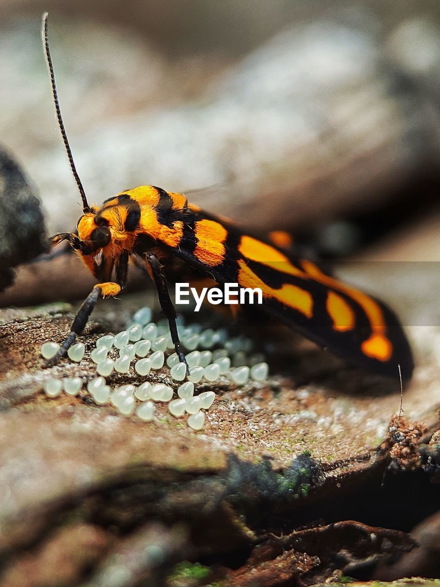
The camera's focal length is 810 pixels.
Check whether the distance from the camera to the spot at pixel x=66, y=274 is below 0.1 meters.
yes
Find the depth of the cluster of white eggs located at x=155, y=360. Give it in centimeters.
3.4 centimeters
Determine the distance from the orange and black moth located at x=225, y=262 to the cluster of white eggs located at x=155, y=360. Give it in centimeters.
0.5 centimeters
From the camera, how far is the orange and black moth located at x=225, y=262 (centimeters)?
3.6 centimeters
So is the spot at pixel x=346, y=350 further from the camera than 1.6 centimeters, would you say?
yes
